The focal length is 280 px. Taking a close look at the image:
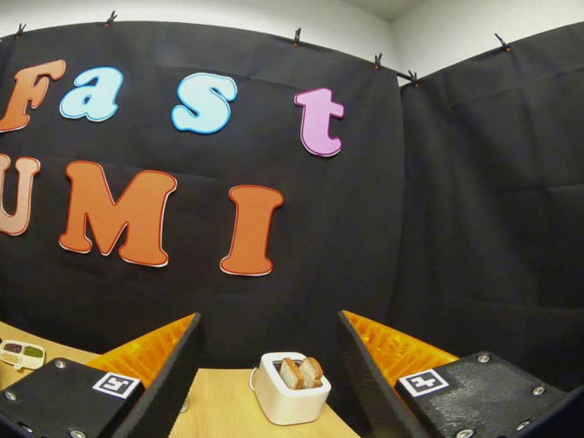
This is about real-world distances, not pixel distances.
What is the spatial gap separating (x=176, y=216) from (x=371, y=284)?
70.1 centimetres

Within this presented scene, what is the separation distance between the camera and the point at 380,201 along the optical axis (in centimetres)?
96.3

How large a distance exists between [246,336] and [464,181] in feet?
3.067

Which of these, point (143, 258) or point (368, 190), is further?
point (368, 190)

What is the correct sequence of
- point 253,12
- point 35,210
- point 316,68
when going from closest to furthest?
point 35,210
point 316,68
point 253,12

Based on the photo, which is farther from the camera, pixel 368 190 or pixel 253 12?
pixel 253 12

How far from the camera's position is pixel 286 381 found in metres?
0.502

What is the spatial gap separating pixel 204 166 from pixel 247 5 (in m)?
1.561

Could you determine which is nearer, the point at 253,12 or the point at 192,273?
the point at 192,273

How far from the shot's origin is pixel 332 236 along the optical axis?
2.923 feet

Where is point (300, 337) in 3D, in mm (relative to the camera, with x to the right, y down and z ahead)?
(36, 460, 861)

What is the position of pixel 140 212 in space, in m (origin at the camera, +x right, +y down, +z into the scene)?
(-0.430, -0.014, 0.698)

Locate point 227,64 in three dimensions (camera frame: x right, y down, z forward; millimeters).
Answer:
(-214, -599, 781)

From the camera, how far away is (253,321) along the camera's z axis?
811 millimetres

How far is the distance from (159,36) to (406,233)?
4.055 ft

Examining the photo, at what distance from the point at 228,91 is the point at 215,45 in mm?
244

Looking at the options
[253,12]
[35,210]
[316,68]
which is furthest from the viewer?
[253,12]

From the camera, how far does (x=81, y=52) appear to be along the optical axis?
0.579 m

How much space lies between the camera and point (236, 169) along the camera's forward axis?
79.1cm

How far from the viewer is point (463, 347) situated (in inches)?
24.68

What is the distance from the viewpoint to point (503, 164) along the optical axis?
2.249 feet

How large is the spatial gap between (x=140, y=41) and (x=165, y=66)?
0.187 meters

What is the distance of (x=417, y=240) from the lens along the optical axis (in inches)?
36.19
